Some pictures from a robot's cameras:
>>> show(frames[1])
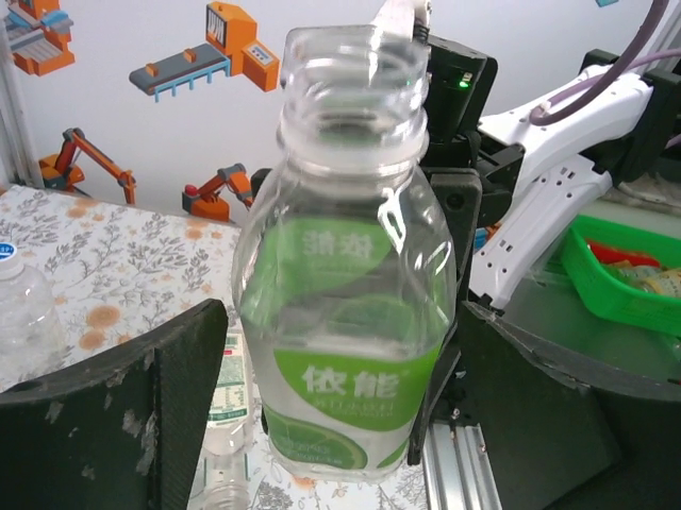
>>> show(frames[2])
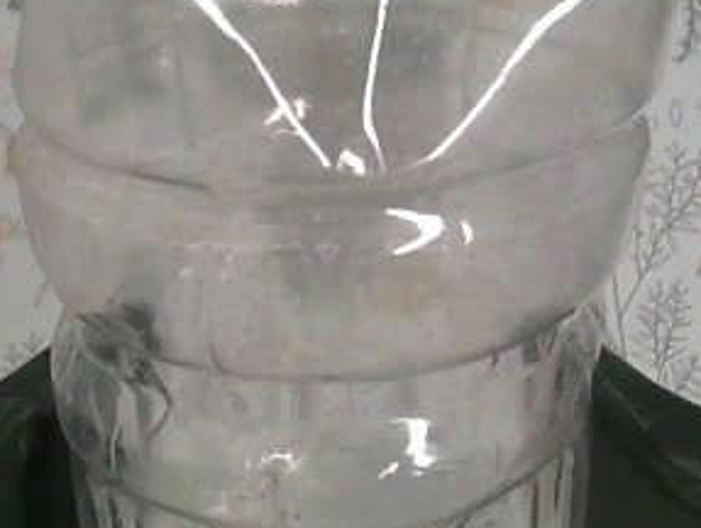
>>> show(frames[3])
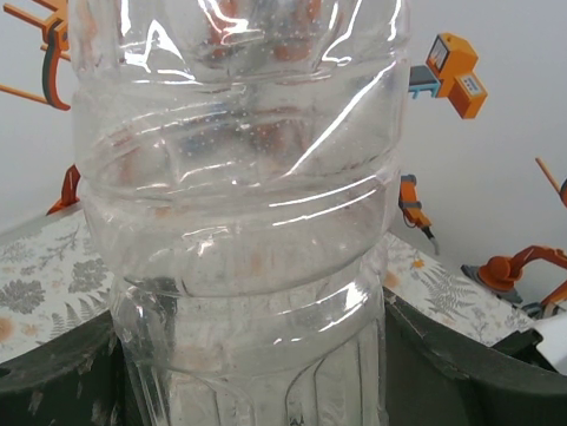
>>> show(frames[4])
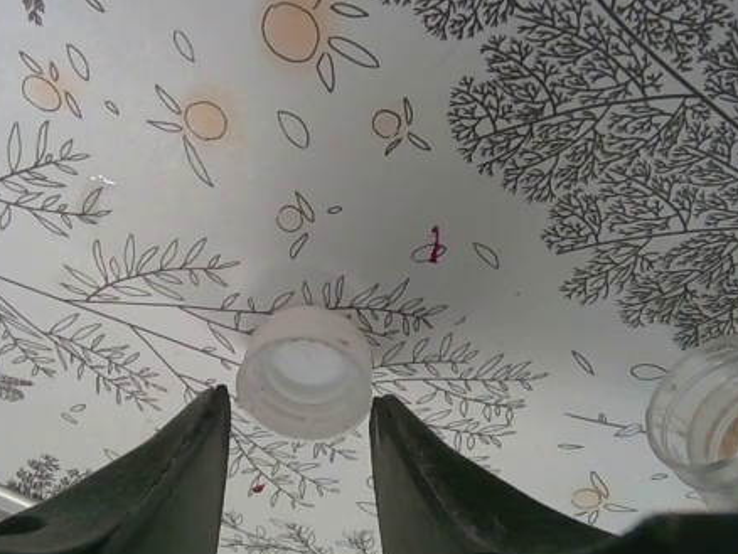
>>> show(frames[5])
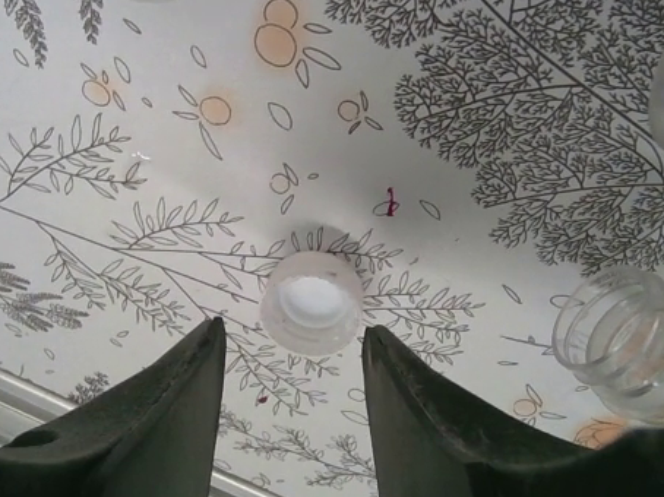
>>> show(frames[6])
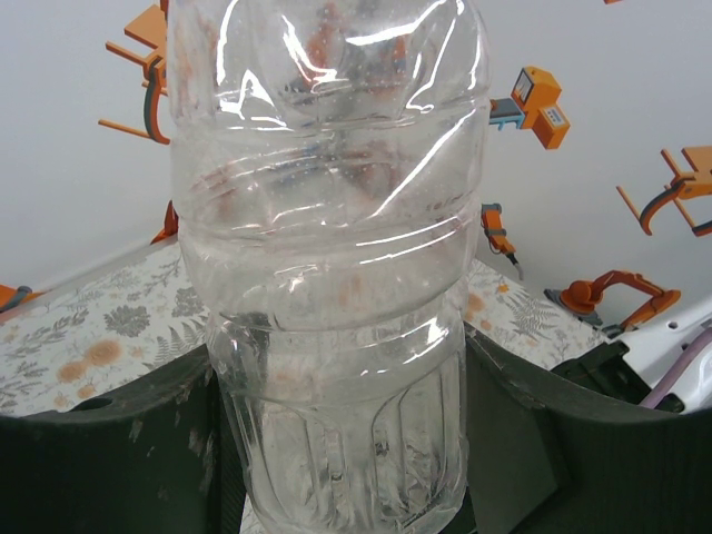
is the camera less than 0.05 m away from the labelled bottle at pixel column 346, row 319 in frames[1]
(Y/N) N
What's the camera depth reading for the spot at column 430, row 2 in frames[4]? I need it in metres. The depth is 0.120 m.
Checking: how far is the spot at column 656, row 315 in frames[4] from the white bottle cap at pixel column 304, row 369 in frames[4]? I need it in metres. Around 0.078 m.
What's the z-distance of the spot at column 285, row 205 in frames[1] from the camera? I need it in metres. Looks like 0.113 m.
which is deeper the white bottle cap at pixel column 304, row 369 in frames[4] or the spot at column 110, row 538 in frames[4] That's the white bottle cap at pixel column 304, row 369 in frames[4].
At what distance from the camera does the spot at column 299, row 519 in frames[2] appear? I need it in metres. Around 0.088 m.
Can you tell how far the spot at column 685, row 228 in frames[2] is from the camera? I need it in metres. Roughly 0.376 m from the viewpoint.
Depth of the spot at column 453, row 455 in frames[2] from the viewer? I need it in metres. Approximately 0.091 m.
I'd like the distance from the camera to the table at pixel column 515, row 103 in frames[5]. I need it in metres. Approximately 0.144 m.
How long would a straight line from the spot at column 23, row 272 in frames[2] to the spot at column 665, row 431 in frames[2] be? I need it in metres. My estimate is 0.349 m.
